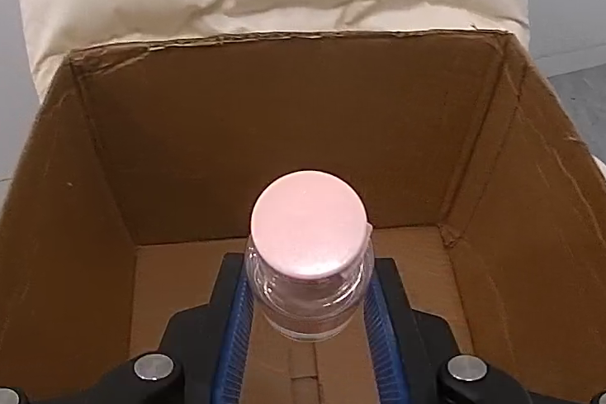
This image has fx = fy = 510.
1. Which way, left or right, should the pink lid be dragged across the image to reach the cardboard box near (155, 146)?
Left
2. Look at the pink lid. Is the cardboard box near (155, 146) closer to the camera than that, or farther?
Farther
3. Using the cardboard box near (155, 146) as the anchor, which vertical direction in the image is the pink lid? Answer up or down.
Down
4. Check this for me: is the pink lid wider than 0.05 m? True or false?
False
